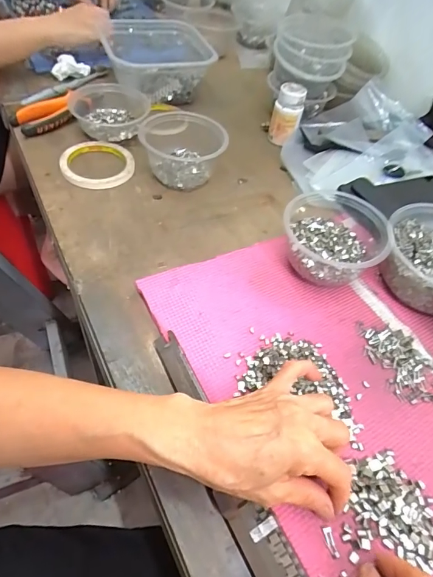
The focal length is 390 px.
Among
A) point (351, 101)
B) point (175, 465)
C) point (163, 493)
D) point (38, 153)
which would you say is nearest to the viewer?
point (175, 465)

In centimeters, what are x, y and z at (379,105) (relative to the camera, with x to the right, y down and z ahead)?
(27.7, -31.2, 66.7)

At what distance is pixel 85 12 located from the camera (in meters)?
0.627

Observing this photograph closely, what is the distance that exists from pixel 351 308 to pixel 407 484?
178 millimetres

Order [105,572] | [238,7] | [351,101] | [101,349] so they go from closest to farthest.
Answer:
[101,349], [105,572], [351,101], [238,7]

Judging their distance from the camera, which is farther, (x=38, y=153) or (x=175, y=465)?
(x=38, y=153)

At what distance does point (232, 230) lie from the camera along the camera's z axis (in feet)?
1.659

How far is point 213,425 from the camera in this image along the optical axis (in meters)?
0.269

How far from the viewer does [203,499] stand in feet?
1.026

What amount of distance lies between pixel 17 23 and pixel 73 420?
61.1 centimetres

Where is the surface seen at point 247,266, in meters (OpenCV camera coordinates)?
(0.036, -0.026, 0.451)

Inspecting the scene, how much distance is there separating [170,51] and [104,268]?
0.527 m

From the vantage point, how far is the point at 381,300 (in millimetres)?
442

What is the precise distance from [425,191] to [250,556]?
540 mm

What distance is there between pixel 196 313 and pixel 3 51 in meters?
0.543

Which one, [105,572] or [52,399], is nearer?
[52,399]

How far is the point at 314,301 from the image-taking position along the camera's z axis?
0.430m

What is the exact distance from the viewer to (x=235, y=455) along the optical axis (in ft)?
0.845

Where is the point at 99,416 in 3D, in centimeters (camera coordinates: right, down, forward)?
(-8.2, 9.0, 27.5)

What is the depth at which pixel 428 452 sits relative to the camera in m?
0.340

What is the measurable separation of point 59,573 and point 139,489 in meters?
0.510

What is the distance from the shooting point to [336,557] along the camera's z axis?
0.931 ft

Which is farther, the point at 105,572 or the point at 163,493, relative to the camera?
the point at 105,572
